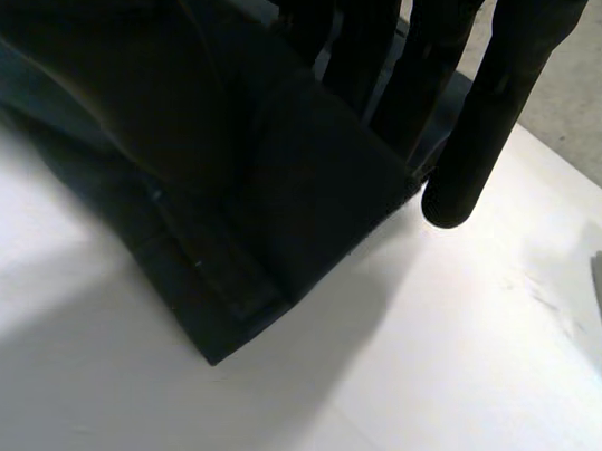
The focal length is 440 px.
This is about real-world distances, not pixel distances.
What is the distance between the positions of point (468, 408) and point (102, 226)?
5.69 inches

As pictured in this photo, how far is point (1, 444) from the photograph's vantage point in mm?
94

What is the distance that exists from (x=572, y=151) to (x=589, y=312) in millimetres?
362

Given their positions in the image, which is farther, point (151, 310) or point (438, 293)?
point (438, 293)

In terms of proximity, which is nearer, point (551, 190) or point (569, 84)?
point (551, 190)

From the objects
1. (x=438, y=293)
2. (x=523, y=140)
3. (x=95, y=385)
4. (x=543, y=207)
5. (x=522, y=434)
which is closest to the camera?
(x=95, y=385)

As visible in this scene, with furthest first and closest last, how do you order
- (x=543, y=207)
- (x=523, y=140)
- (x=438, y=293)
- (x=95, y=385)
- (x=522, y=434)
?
(x=523, y=140), (x=543, y=207), (x=438, y=293), (x=522, y=434), (x=95, y=385)

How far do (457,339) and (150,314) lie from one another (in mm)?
127

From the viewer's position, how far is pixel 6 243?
0.12 metres

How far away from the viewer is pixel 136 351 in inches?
4.75

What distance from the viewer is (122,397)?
0.11m

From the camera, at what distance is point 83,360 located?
0.370 feet

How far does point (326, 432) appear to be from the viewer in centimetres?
13.1

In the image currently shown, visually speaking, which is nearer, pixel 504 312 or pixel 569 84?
pixel 504 312

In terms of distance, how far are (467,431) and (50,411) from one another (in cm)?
13.2

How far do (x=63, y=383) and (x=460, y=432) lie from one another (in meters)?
0.13

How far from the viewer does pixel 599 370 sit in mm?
225

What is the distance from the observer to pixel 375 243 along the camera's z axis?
207 mm

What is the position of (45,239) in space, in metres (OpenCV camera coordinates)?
(-0.074, 0.004, 0.128)

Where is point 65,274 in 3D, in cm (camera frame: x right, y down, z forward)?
(-6.6, 1.4, 12.5)

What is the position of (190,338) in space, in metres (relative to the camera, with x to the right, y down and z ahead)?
(-0.032, 0.033, 0.128)

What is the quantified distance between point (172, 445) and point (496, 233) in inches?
9.30

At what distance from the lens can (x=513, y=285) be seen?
24.3 cm
